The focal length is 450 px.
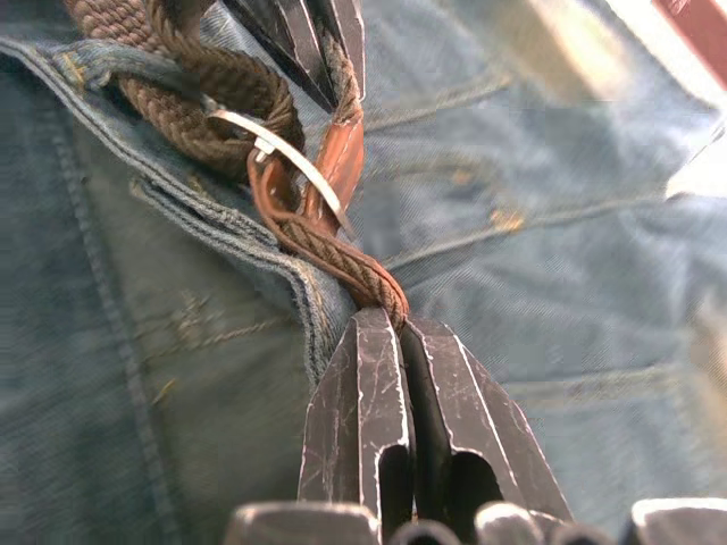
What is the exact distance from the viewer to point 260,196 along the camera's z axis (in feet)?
0.355

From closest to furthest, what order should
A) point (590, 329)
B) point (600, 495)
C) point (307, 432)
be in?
point (307, 432) < point (600, 495) < point (590, 329)

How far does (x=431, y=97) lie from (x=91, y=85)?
0.521ft

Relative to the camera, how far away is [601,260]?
218 millimetres

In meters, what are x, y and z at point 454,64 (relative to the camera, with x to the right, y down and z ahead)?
(0.050, -0.117, 0.247)

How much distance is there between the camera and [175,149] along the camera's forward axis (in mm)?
125

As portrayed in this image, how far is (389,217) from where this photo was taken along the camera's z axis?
18.2 centimetres

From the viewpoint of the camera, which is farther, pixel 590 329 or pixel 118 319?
pixel 590 329

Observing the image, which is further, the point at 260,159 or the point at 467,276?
the point at 467,276

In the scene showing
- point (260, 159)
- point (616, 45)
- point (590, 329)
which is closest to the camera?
point (260, 159)

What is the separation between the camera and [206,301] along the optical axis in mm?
134

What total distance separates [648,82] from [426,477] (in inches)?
14.31

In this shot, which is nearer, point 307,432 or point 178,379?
point 307,432

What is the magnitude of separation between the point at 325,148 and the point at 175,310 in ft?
0.212

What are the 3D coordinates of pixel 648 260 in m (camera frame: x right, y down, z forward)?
(0.147, -0.006, 0.229)

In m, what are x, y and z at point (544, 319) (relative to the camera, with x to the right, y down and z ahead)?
(0.078, 0.020, 0.192)

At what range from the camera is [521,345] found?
183 millimetres

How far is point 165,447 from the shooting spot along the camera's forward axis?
114 millimetres

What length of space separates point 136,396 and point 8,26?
0.412 feet

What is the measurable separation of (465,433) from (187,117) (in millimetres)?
108

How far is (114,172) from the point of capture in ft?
0.459

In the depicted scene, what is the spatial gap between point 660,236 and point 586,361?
9.9cm

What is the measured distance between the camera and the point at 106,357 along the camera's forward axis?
119mm
